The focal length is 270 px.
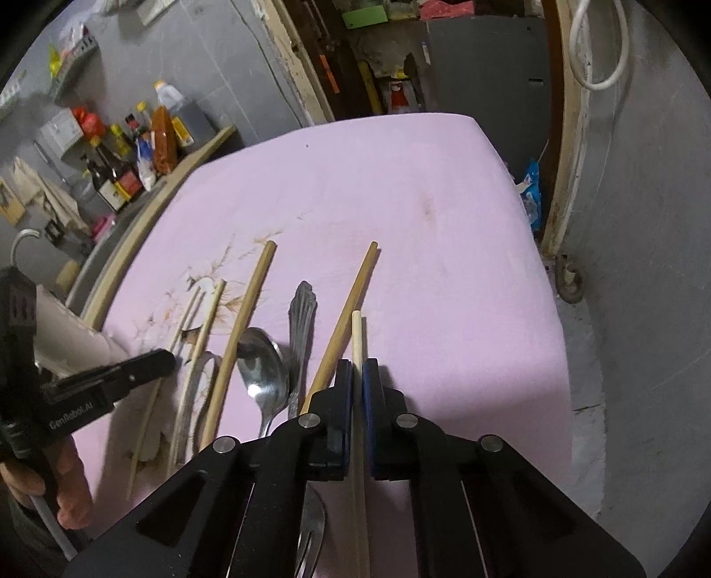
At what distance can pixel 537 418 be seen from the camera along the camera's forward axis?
9.1cm

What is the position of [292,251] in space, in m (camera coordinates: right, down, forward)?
(-0.045, -0.034, 0.201)

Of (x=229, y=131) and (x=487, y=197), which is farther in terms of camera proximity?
(x=229, y=131)

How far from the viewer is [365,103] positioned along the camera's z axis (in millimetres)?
1213

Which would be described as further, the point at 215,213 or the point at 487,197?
the point at 215,213

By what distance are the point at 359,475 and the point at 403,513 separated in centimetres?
2.7

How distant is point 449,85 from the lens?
0.725 metres

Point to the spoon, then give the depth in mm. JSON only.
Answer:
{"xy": [262, 373], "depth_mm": 130}

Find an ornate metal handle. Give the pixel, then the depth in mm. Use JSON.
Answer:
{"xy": [302, 311], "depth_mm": 166}

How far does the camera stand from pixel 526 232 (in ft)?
0.491

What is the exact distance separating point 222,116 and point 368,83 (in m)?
1.120

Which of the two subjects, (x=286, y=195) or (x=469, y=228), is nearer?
(x=469, y=228)

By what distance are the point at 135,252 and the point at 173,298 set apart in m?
0.279

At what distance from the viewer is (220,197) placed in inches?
11.76

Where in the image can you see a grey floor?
(644,311)

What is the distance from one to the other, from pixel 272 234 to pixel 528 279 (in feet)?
0.638

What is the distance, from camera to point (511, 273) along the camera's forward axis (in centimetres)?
13.4

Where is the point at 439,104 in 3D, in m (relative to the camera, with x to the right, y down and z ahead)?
(0.335, -0.740, 0.822)

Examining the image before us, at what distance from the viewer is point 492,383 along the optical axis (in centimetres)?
10.8

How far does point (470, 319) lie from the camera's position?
129 millimetres
